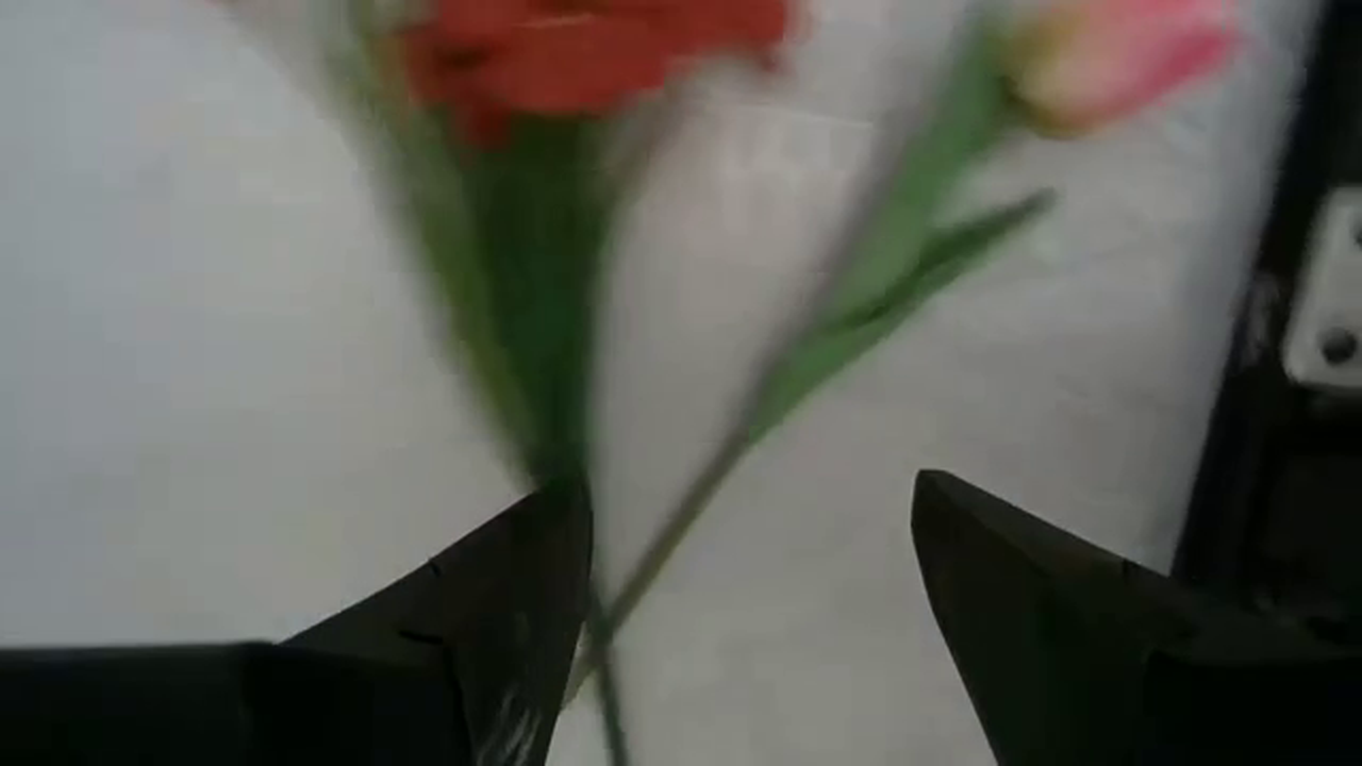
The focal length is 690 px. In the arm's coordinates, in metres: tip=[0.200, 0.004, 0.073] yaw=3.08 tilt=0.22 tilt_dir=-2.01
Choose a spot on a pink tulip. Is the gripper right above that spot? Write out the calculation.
Pink tulip: pixel (1103, 52)
Where the gripper would land: (705, 407)
Gap right in the image ≈ 0.089 m
Gap up in the image ≈ 0.087 m
Image right, in the arm's axes = (cos(yaw), sin(yaw)) = (cos(3.08), sin(3.08)) = (-0.998, 0.062)
Image up, in the arm's axes = (-sin(yaw), cos(yaw)) = (-0.062, -0.998)
Move = gap right × image right + gap up × image up = 0.089 × (-0.998, 0.062) + 0.087 × (-0.062, -0.998) = (-0.094, -0.081) m
Goal = tip + move = (0.200, 0.004) + (-0.094, -0.081) = (0.106, -0.077) m
Length of the move = √((-0.094)² + (-0.081)²) = 0.124 m
Lined up (within 0.02 m)? 0.124 ≥ 0.02, so no
